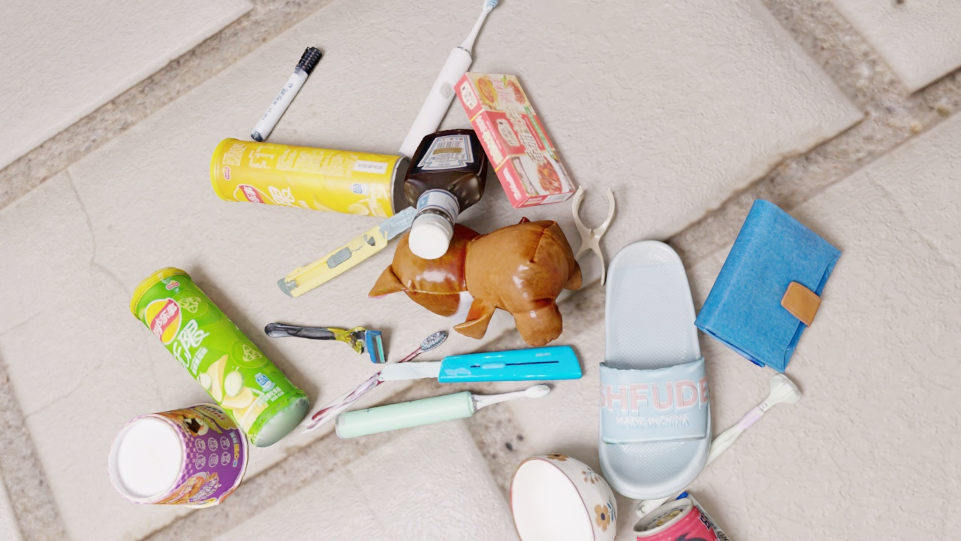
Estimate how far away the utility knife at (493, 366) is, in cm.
69.6
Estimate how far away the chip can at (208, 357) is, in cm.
73.0
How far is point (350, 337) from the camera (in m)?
0.729
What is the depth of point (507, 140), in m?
0.703
